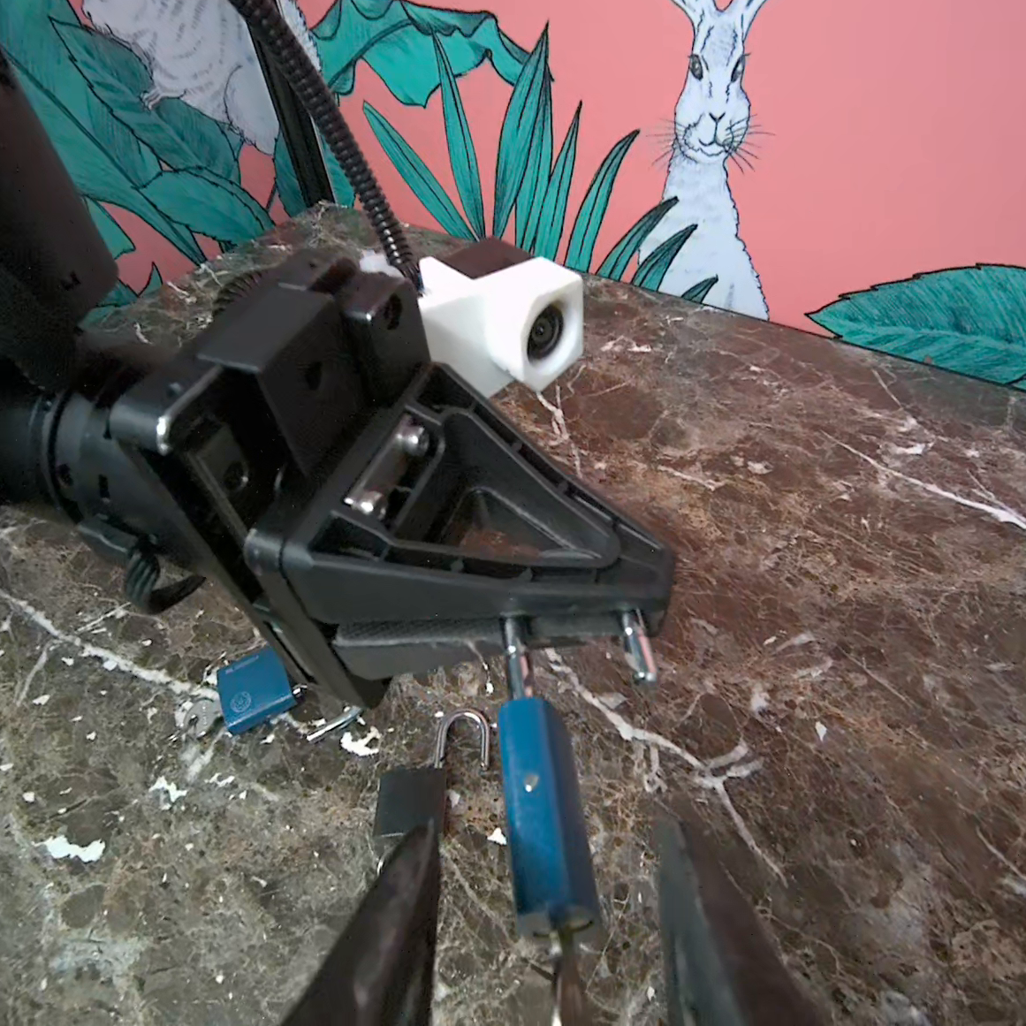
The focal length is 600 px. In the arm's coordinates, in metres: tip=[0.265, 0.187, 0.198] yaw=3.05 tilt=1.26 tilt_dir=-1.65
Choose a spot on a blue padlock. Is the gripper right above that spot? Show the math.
Blue padlock: at (559, 906)
Spot straight below the gripper: (540, 874)
Error right in the image ≈ 0.003 m
Error up in the image ≈ -0.004 m
Image right, in the arm's axes = (cos(yaw), sin(yaw)) = (cos(3.05), sin(3.05)) = (-0.996, 0.091)
Image up, in the arm's axes = (-sin(yaw), cos(yaw)) = (-0.091, -0.996)
Move = error right × image right + error up × image up = 0.003 × (-0.996, 0.091) + (-0.004) × (-0.091, -0.996) = (-0.003, 0.004) m
New position = tip + move = (0.265, 0.187) + (-0.003, 0.004) = (0.262, 0.191) m
Length of the move = √((-0.003)² + 0.004²) = 0.005 m
Lined up (within 0.02 m)? 0.005 < 0.02, so yes
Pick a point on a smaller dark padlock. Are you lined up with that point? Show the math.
Smaller dark padlock: at (412, 788)
Spot straight below the gripper: (540, 874)
Error right in the image ≈ -0.068 m
Error up in the image ≈ 0.083 m
Image right, in the arm's axes = (cos(yaw), sin(yaw)) = (cos(3.05), sin(3.05)) = (-0.996, 0.091)
Image up, in the arm's axes = (-sin(yaw), cos(yaw)) = (-0.091, -0.996)
Move = error right × image right + error up × image up = -0.068 × (-0.996, 0.091) + 0.083 × (-0.091, -0.996) = (0.060, -0.089) m
New position = tip + move = (0.265, 0.187) + (0.060, -0.089) = (0.325, 0.098) m
Length of the move = √(0.060² + (-0.089)²) = 0.107 m
Lined up (within 0.02 m)? 0.107 ≥ 0.02, so no
